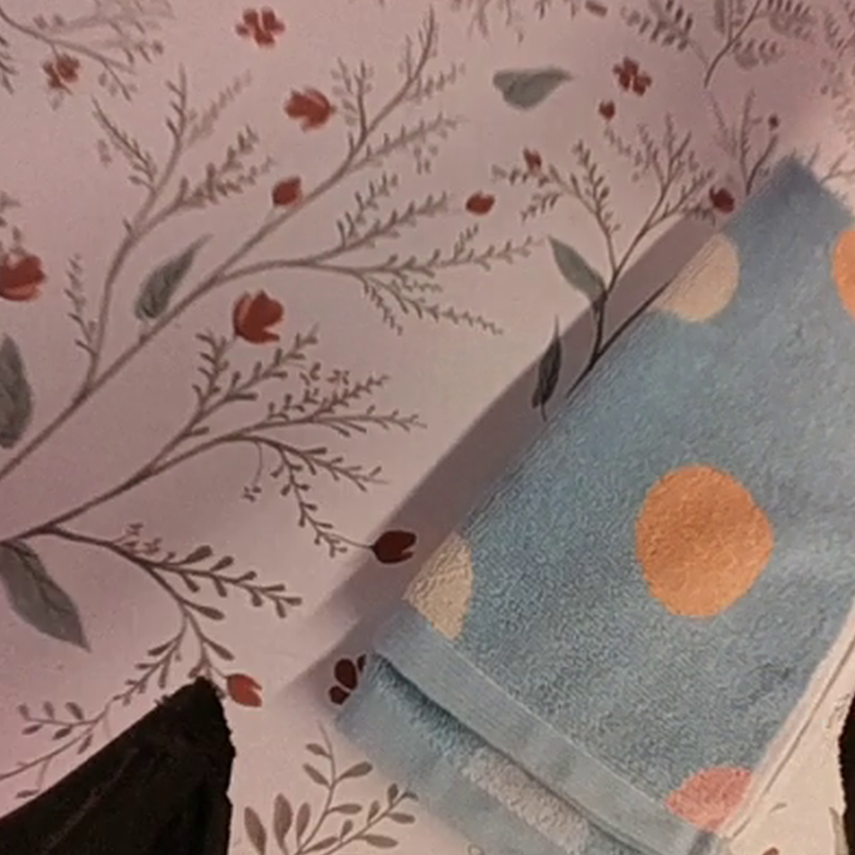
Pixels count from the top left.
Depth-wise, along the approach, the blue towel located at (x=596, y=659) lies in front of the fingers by 7 cm.
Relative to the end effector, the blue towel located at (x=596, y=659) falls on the right.
